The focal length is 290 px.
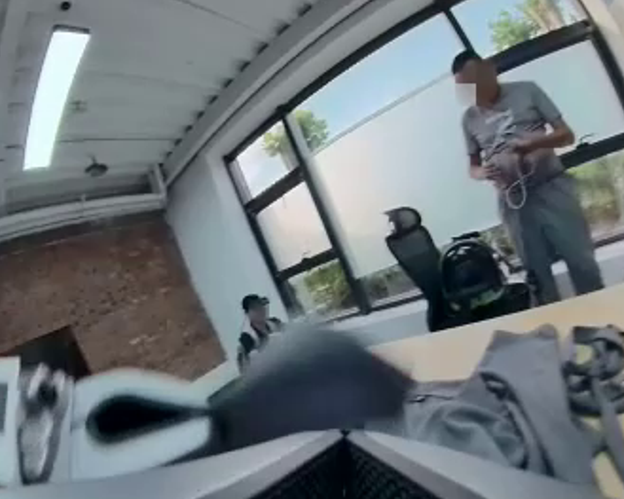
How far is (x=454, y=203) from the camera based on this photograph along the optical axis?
202.8 centimetres

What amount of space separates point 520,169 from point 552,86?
1.06m

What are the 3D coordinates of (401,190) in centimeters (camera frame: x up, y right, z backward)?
(49.1, 71.3, -225.3)

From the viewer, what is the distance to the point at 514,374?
11.44 inches

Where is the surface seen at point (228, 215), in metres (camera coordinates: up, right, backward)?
(0.361, -0.864, -2.973)

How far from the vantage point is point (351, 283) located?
2.60 metres

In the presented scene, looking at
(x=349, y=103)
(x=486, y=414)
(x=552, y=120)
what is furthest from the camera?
(x=349, y=103)

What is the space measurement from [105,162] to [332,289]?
265.8 cm

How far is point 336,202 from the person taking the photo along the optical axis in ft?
8.54

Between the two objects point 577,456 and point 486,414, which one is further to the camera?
point 486,414

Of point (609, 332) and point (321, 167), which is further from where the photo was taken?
point (321, 167)

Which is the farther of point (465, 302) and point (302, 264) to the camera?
point (302, 264)

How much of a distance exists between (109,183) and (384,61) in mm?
3068

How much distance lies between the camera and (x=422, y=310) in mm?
2042

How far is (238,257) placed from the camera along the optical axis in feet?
9.87

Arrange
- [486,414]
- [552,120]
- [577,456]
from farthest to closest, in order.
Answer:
[552,120] → [486,414] → [577,456]

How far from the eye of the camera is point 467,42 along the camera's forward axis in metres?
1.71

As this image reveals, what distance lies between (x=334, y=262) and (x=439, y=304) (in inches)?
55.12

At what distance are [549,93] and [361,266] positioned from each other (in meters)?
2.03

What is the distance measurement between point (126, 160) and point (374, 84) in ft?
8.35

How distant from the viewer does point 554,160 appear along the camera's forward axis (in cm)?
104.7

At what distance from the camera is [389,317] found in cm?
221.8

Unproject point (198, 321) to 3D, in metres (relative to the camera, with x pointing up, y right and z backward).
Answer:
(-0.862, -1.432, -3.405)
